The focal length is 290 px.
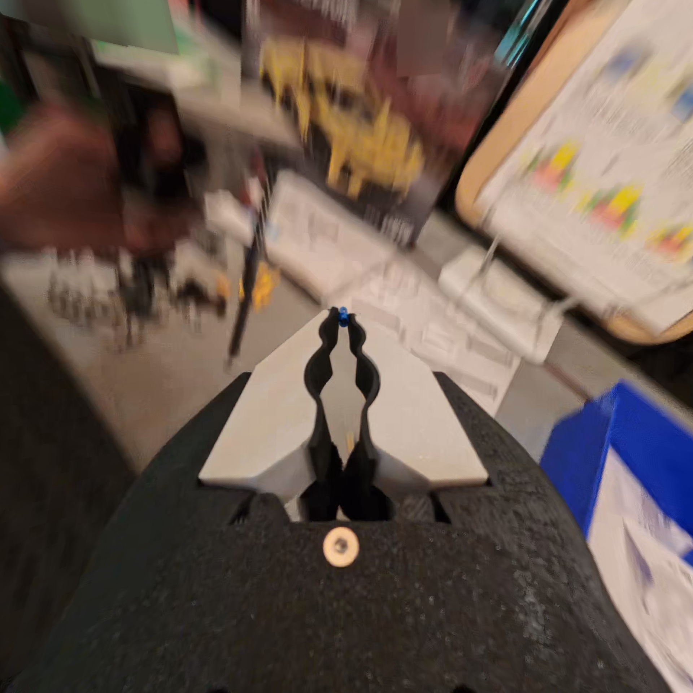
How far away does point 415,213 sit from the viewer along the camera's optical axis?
0.491 metres

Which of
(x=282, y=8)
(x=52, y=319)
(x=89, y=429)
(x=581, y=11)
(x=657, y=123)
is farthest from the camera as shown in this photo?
(x=581, y=11)

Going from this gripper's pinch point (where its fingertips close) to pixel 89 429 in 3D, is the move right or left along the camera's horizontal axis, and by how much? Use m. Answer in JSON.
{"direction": "left", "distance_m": 0.210}

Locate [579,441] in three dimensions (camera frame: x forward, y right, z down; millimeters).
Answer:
(327, 262, 106)

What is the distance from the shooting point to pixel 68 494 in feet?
0.689

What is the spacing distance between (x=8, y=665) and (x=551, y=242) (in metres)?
0.600

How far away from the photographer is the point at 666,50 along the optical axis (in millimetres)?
303

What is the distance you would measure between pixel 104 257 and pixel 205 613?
17.04 inches

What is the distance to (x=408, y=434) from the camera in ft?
0.243

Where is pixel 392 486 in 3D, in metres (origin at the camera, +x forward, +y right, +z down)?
(0.070, 0.011, 0.034)

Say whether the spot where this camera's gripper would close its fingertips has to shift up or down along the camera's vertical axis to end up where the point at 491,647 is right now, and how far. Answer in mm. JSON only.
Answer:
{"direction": "down", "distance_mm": 56}

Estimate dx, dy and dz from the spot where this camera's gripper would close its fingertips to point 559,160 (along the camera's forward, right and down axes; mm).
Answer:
(212, 268, -218)

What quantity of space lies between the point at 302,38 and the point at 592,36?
35.9cm

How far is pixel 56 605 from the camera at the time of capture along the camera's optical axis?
7.07 inches

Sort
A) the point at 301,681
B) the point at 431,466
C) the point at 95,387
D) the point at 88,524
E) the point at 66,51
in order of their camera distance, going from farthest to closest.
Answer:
the point at 95,387, the point at 88,524, the point at 66,51, the point at 431,466, the point at 301,681

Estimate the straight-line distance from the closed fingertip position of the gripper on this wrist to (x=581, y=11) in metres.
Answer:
2.370

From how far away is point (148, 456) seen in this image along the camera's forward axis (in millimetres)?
254

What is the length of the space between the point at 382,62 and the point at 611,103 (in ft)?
0.916

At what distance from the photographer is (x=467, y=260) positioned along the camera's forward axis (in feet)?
1.922

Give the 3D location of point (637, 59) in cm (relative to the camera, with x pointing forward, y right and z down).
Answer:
(31.4, 31.5, -31.1)

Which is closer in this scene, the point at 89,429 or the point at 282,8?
the point at 89,429

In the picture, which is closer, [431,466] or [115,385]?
[431,466]

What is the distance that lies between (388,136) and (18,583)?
0.594 m

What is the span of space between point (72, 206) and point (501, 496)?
0.279 meters

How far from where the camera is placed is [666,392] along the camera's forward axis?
5.352ft

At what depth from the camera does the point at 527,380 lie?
1.475 feet

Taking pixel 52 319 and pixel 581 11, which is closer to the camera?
pixel 52 319
